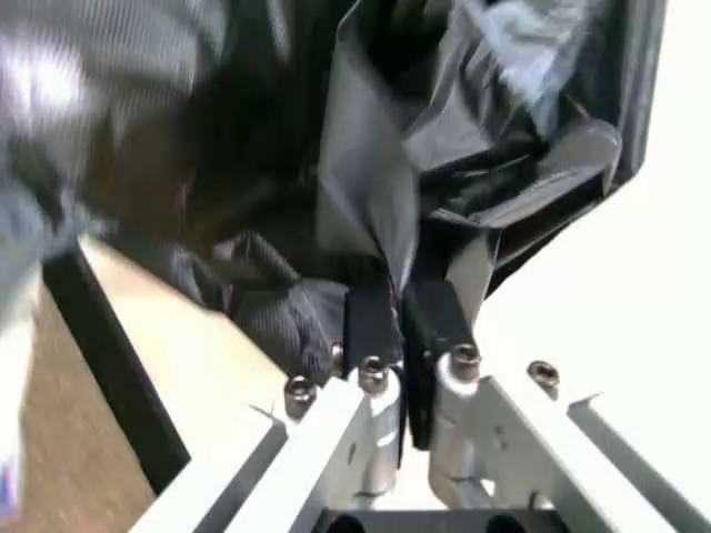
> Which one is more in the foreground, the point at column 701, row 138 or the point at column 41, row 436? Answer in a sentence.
Checking the point at column 701, row 138 against the point at column 41, row 436, the one with less depth is the point at column 701, row 138.
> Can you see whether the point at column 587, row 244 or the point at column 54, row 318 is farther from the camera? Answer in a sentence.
When the point at column 587, row 244 and the point at column 54, row 318 are compared by camera distance, the farther is the point at column 54, row 318.
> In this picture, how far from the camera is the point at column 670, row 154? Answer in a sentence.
The point at column 670, row 154 appears at a camera distance of 249 mm.
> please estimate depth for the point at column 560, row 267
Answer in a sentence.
The image puts the point at column 560, row 267 at a depth of 273 mm.
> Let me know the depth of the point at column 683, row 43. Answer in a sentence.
The estimated depth of the point at column 683, row 43 from the camera is 239 mm.
